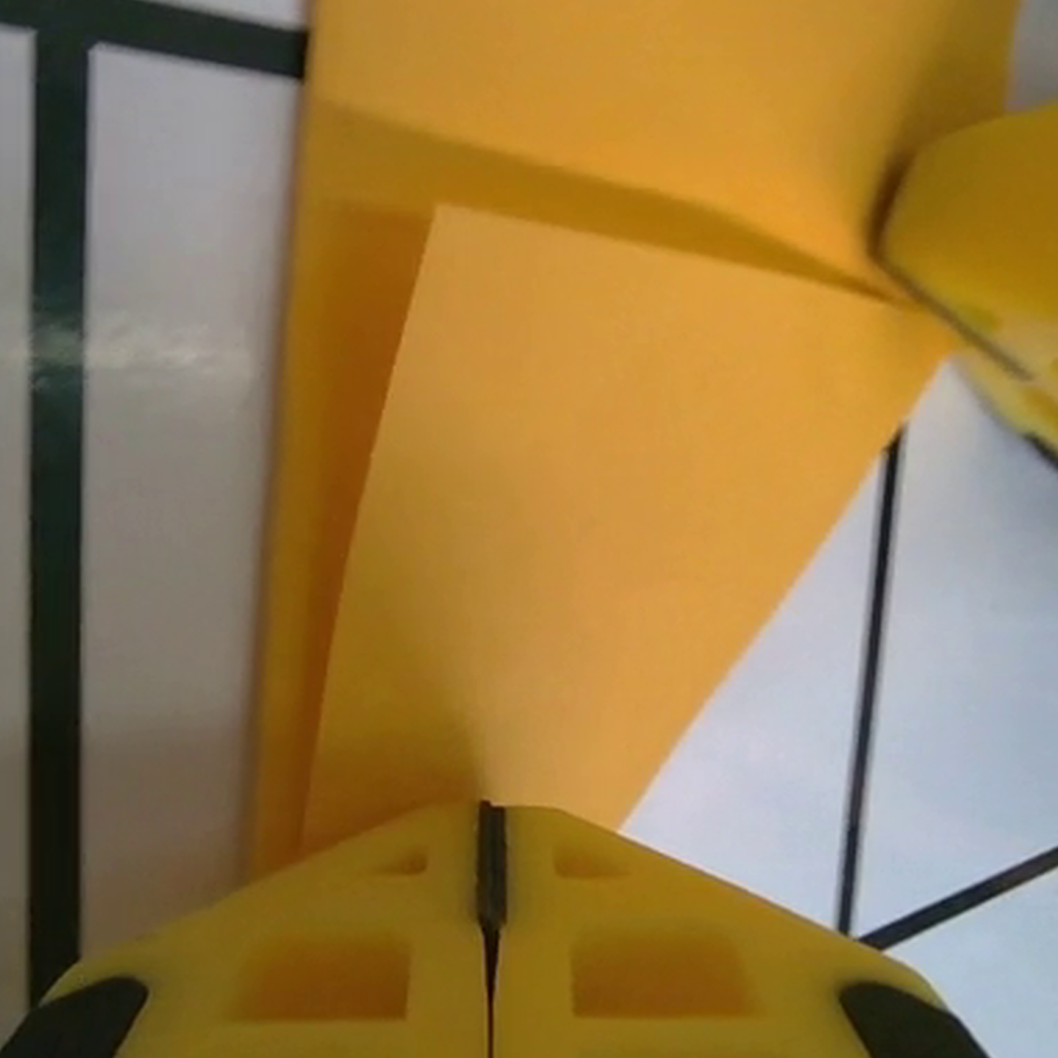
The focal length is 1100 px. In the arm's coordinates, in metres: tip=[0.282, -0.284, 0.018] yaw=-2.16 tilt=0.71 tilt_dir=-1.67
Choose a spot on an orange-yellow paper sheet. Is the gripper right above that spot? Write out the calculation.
Orange-yellow paper sheet: pixel (638, 18)
Going straight down, the gripper lands at: (436, 822)
Offset right in the picture: about 0.023 m
Offset up in the picture: about 0.073 m
Picture right, in the arm's axes = (cos(yaw), sin(yaw)) = (cos(-2.16), sin(-2.16)) = (-0.556, -0.831)
Picture up, in the arm's axes = (-sin(yaw), cos(yaw)) = (0.831, -0.556)
Move = offset right * picture right + offset up * picture up = 0.023 * (-0.556, -0.831) + 0.073 * (0.831, -0.556) = (0.048, -0.060) m
Target = tip + move = (0.282, -0.284) + (0.048, -0.060) = (0.330, -0.344) m
Distance to move = sqrt(0.048^2 + (-0.060)^2) = 0.077 m
Lined up (within 0.02 m)? 0.077 >= 0.02, so no
